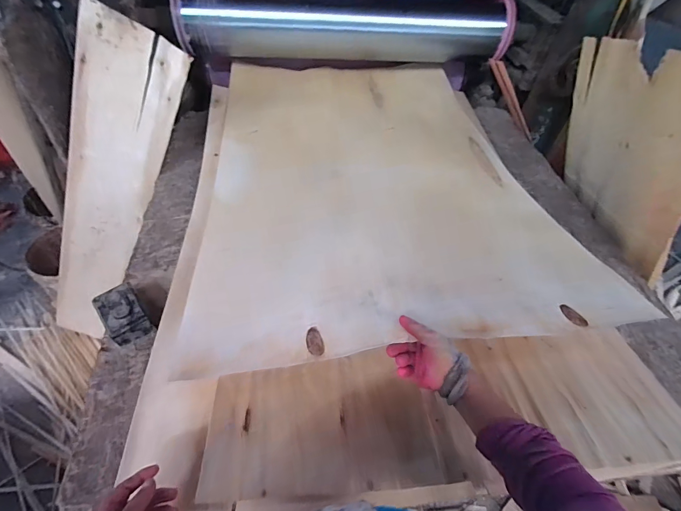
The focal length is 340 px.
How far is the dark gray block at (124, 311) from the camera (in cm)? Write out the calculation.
Opposite edges: (110, 289), (136, 340)
True size ≈ 11.4 cm
Apparent size = √((136 − 110)² + (340 − 289)²) = 57 px
Depth = focal length × true size / apparent size = 340 × 11.4 / 57 = 68.0 cm
